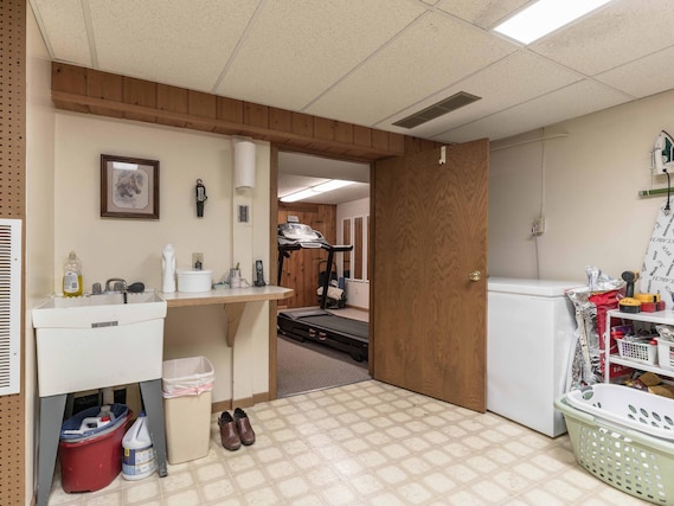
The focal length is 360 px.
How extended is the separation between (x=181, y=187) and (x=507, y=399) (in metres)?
2.78

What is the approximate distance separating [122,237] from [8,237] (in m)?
0.92

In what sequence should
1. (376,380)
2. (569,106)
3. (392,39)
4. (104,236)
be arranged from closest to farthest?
1. (392,39)
2. (104,236)
3. (569,106)
4. (376,380)

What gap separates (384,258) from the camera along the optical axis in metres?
3.38

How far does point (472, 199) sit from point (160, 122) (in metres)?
2.30

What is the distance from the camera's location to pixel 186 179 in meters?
2.52

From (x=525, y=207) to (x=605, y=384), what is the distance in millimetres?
1627

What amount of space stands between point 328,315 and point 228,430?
3432mm

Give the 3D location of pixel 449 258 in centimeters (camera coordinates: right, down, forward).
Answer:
(88, 5, 286)

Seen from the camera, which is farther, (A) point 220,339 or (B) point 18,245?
(A) point 220,339

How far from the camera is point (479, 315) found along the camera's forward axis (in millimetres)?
2698

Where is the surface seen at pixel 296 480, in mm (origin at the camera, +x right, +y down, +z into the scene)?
(-213, 1185, 1849)

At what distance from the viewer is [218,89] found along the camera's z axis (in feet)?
7.63

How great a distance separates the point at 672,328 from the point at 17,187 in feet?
11.3

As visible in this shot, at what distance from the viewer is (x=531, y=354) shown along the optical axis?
97.2 inches

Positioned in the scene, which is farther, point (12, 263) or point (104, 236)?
point (104, 236)

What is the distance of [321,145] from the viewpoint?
2.93 metres

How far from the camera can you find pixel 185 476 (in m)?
1.86

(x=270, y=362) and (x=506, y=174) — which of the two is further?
(x=506, y=174)

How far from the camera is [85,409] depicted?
2056mm

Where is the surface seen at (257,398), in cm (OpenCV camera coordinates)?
(-64, 116, 281)

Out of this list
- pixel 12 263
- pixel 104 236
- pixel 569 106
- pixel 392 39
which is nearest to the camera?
pixel 12 263

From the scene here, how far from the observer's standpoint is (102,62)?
6.45ft
